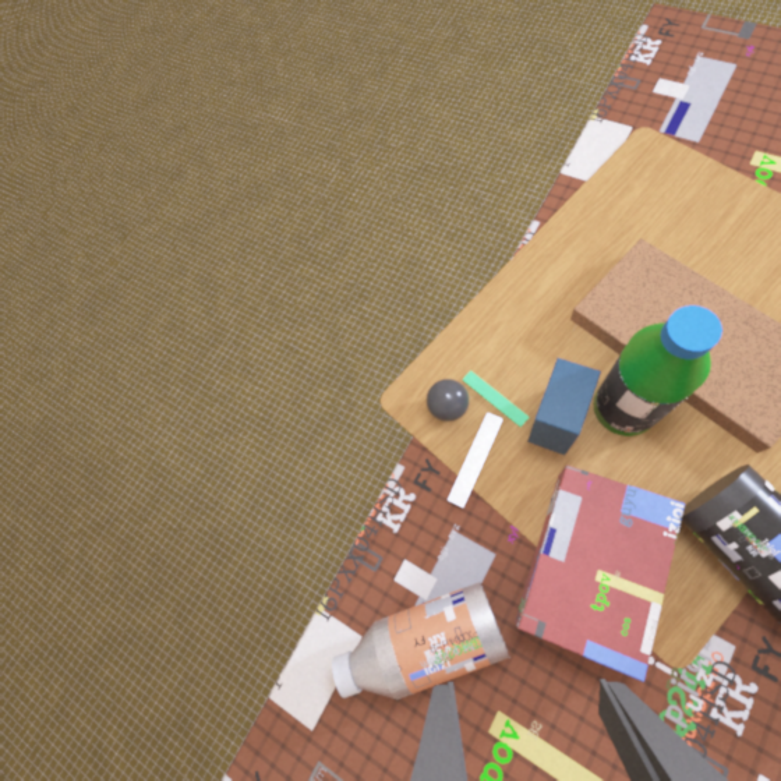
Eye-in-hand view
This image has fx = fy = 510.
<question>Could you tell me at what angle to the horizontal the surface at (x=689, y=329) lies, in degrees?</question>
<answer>roughly 0 degrees</answer>
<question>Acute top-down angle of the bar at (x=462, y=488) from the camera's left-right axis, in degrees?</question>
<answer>roughly 63 degrees</answer>
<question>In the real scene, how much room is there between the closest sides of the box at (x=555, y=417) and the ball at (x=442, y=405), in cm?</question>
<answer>roughly 5.8cm</answer>
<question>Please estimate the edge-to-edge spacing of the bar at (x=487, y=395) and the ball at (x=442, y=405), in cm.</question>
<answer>roughly 1.3cm</answer>
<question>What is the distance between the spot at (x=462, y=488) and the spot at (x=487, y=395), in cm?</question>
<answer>roughly 9.1cm</answer>
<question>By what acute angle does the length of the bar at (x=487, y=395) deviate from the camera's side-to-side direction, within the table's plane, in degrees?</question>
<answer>roughly 44 degrees</answer>
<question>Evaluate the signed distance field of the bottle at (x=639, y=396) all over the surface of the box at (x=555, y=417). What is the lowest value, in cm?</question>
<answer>roughly 0.8cm</answer>
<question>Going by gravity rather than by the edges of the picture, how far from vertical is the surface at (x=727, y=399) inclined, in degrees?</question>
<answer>roughly 90 degrees</answer>
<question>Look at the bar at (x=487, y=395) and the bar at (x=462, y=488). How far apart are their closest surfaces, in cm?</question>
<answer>roughly 0.6cm</answer>
